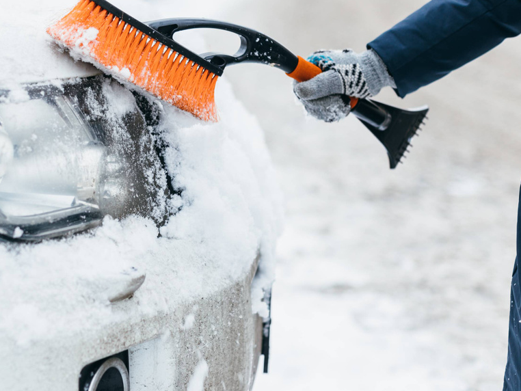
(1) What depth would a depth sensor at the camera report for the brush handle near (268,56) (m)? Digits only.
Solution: 1.46
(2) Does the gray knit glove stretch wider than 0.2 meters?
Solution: no
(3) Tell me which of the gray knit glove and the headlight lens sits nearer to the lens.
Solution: headlight lens
